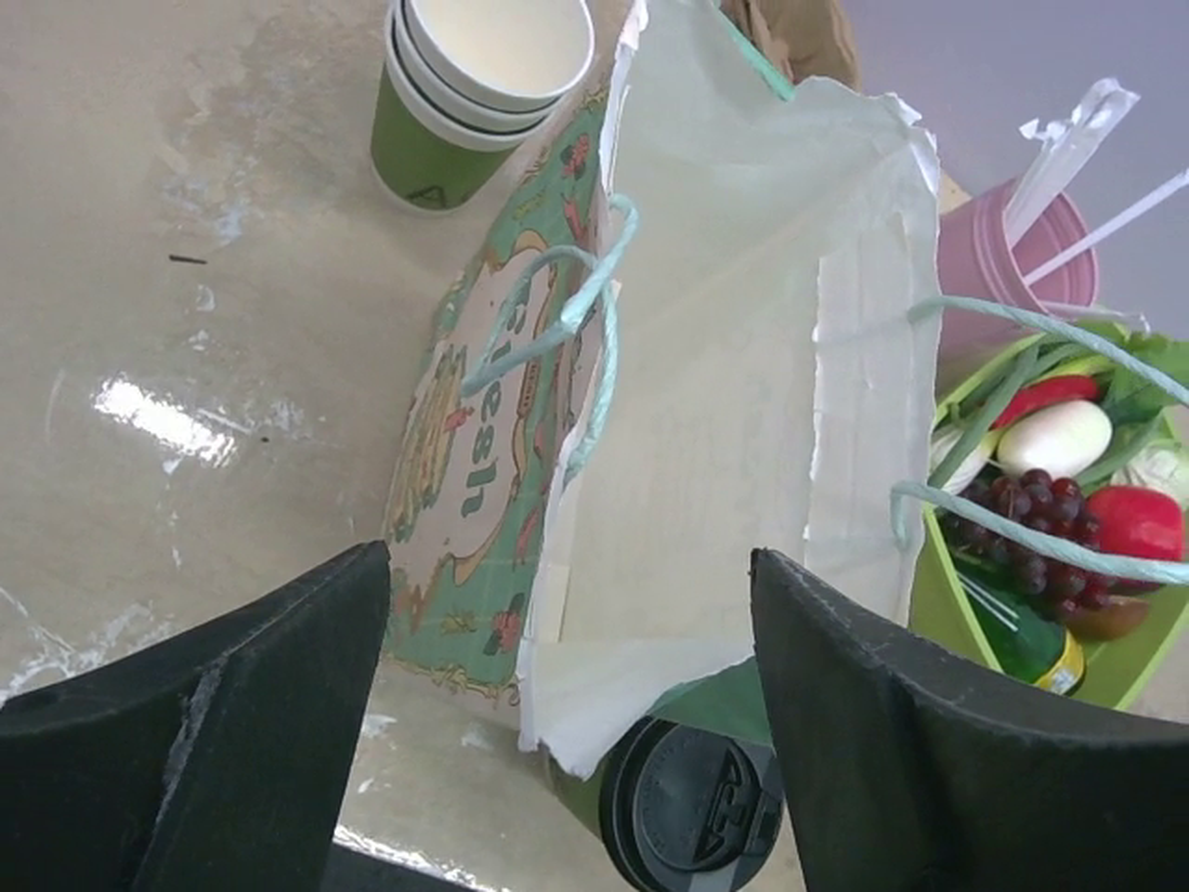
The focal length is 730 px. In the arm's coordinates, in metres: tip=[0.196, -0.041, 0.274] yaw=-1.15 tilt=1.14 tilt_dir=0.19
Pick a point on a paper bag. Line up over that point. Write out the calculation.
Paper bag: at (773, 407)
Spot straight below the gripper: (491, 584)
Gap right in the picture: about 0.120 m
Gap up in the picture: about 0.073 m
Picture right, in the arm's axes = (cos(yaw), sin(yaw)) = (cos(-1.15), sin(-1.15)) = (0.408, -0.913)
Picture up, in the arm's axes = (-sin(yaw), cos(yaw)) = (0.913, 0.408)
Move = gap right * picture right + gap up * picture up = 0.120 * (0.408, -0.913) + 0.073 * (0.913, 0.408) = (0.116, -0.080) m
Goal = tip + move = (0.196, -0.041) + (0.116, -0.080) = (0.312, -0.121) m
Length of the move = sqrt(0.116^2 + (-0.080)^2) = 0.141 m
Lined up before moving (within 0.02 m)? 0.141 >= 0.02, so no
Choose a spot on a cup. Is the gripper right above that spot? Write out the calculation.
Cup: at (682, 803)
Spot straight below the gripper: (491, 584)
Gap right in the picture: about 0.128 m
Gap up in the picture: about -0.085 m
Picture right, in the arm's axes = (cos(yaw), sin(yaw)) = (cos(-1.15), sin(-1.15)) = (0.408, -0.913)
Picture up, in the arm's axes = (-sin(yaw), cos(yaw)) = (0.913, 0.408)
Move = gap right * picture right + gap up * picture up = 0.128 * (0.408, -0.913) + (-0.085) * (0.913, 0.408) = (-0.025, -0.152) m
Goal = tip + move = (0.196, -0.041) + (-0.025, -0.152) = (0.171, -0.193) m
Length of the move = sqrt((-0.025)^2 + (-0.152)^2) = 0.154 m
Lined up (within 0.02 m)? 0.154 >= 0.02, so no
